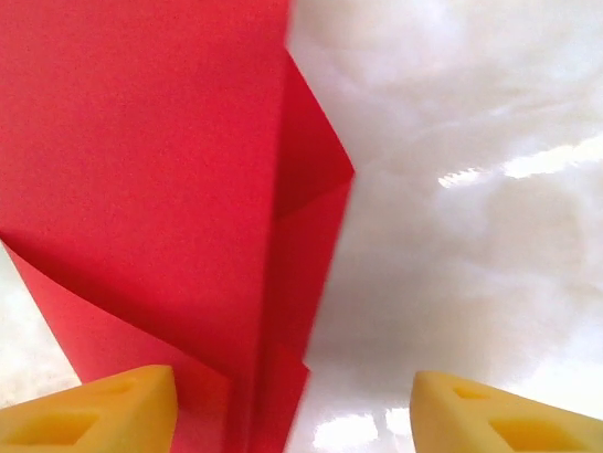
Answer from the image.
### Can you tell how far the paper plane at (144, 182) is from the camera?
It's 108 mm away.

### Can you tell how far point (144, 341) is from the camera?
It's 110 mm away.

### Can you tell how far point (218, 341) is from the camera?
It's 107 mm away.

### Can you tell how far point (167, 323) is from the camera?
It's 109 mm away.

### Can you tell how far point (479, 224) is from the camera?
It's 101 mm away.

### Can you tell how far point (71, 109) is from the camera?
It's 112 mm away.

